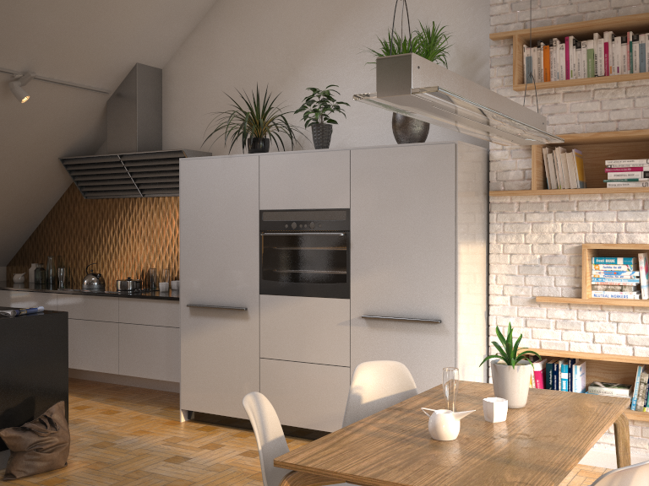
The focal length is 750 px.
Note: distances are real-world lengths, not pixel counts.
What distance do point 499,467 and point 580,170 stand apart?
9.82ft

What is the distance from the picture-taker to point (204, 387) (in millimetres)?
5602

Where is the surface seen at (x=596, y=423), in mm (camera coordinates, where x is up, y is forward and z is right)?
(-650, 2662, 979)

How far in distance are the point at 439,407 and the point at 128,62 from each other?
474cm

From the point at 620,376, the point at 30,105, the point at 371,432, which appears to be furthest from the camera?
the point at 30,105

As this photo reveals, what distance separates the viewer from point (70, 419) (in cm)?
585

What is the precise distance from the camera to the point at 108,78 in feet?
21.5

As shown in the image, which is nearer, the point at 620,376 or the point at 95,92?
the point at 620,376

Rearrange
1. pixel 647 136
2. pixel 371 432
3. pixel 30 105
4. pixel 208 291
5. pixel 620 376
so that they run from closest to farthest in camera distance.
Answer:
pixel 371 432, pixel 647 136, pixel 620 376, pixel 208 291, pixel 30 105

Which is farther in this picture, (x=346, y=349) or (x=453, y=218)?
(x=346, y=349)

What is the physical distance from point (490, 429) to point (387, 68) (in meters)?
1.31

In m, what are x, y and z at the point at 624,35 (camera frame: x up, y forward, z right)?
(1.34, 4.72, 1.93)

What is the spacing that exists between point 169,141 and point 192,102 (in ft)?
1.39

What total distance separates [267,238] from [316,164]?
2.13ft

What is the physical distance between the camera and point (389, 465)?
221 centimetres

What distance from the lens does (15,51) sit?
5.75 m

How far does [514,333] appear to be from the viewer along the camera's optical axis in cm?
484

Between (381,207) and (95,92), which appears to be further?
(95,92)

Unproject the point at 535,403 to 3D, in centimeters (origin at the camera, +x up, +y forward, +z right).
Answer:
(-65, 297, 85)

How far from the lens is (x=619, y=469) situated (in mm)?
1952

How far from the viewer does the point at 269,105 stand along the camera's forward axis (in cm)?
622

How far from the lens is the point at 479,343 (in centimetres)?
486

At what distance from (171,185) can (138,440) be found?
2347 mm
